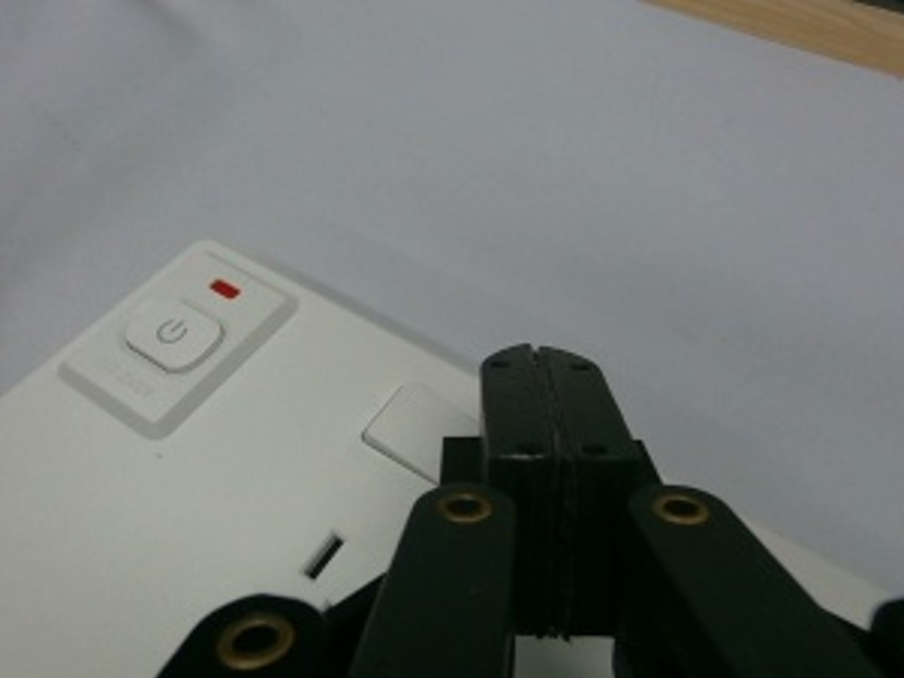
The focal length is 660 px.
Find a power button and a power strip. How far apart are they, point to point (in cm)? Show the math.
Power button: pixel (170, 332), depth ≈ 12.5 cm
Power strip: pixel (215, 444), depth ≈ 11.3 cm
Offset across the image ≈ 2.4 cm
Depth offset = 12.5 − 11.3 = 1.2 cm
Distance = √(offset across the image² + depth offset²) = √(2.4² + 1.2²) = 2.7 cm
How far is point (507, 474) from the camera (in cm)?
7.9
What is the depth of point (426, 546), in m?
0.066
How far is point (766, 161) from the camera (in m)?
0.199
